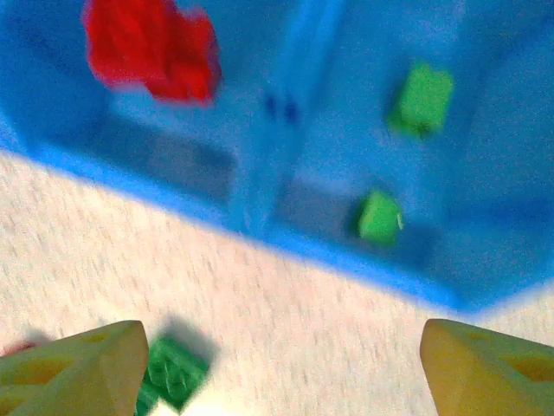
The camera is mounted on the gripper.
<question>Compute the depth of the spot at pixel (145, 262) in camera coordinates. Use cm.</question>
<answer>That's 26.2 centimeters.</answer>
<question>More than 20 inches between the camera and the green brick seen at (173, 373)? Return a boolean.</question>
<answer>False</answer>
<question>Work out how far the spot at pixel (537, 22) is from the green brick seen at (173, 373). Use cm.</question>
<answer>34.3 centimeters or so.</answer>
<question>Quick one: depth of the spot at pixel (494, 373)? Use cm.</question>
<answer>Estimated at 6.3 centimeters.</answer>
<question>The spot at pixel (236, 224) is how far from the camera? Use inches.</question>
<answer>About 7.8 inches.</answer>
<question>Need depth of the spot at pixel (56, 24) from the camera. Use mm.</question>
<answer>It's about 194 millimeters away.</answer>
